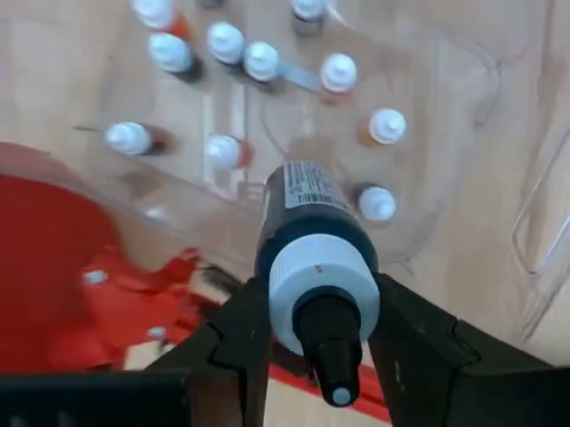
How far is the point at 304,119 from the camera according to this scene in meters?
0.238

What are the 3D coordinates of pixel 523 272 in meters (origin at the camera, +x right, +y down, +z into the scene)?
(0.150, 0.037, 0.243)

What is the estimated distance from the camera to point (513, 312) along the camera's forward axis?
247mm

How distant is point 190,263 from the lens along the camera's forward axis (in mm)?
177

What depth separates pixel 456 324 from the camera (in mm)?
73

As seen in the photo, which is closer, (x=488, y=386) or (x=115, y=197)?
(x=488, y=386)

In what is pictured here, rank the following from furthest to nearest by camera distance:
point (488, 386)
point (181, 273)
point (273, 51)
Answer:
point (273, 51) > point (181, 273) > point (488, 386)

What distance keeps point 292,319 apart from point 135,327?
0.109 metres

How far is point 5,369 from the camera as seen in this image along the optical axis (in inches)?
5.71

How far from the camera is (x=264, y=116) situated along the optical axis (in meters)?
0.239

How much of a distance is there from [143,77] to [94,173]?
70 millimetres

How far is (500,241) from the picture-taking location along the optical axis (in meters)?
0.241

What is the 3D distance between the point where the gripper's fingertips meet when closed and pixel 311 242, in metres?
0.020

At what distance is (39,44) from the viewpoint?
241 mm

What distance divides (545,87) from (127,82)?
0.254 meters

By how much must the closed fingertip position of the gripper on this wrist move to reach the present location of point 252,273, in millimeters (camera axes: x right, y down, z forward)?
(-30, 19, 143)

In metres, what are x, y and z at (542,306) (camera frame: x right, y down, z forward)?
(0.164, 0.060, 0.245)

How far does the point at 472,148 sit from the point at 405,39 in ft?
0.252

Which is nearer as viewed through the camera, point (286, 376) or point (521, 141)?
point (286, 376)

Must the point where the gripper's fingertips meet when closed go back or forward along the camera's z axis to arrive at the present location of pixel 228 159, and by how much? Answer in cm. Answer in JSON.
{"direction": "forward", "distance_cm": 9.9}

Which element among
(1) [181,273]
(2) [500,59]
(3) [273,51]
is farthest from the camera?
(2) [500,59]

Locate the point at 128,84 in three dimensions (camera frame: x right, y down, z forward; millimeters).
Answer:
(-99, -81, 241)

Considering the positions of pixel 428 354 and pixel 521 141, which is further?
pixel 521 141

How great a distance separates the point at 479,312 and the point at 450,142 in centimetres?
11.1

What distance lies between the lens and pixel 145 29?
236 millimetres

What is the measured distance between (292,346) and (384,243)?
0.551 feet

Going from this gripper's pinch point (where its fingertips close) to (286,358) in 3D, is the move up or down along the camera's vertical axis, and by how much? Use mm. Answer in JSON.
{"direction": "down", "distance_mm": 44}
